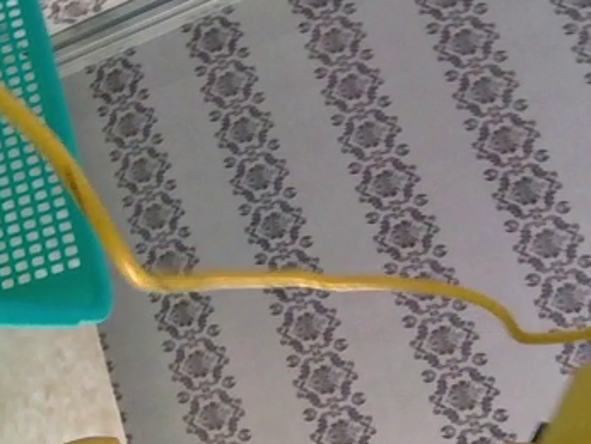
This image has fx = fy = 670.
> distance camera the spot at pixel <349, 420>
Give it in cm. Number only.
71.0
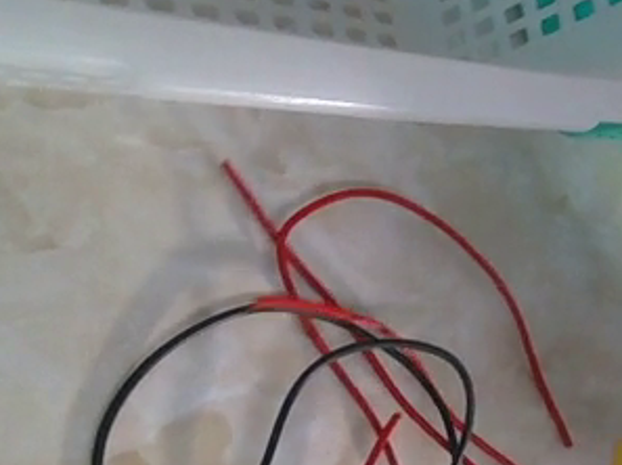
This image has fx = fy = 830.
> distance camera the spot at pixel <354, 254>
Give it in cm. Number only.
31.4
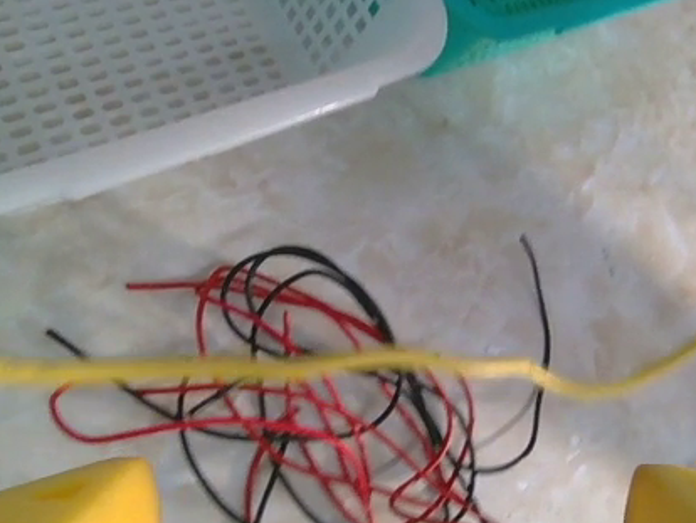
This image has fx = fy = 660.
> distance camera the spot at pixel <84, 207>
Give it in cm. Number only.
34.7
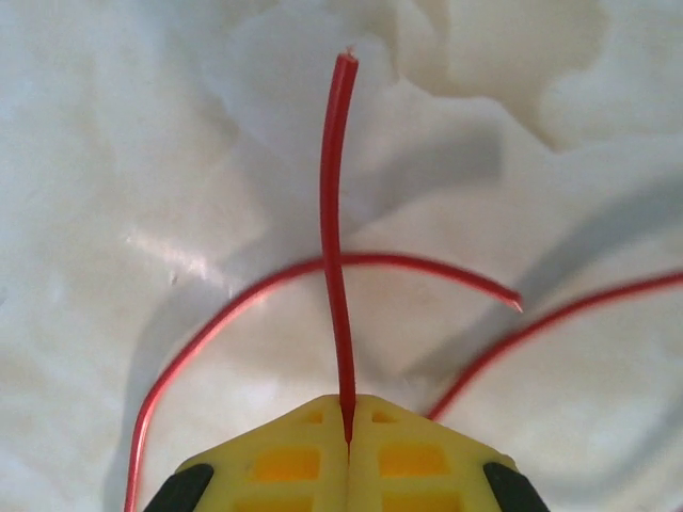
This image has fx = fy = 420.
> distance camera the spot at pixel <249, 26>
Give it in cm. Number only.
8.0
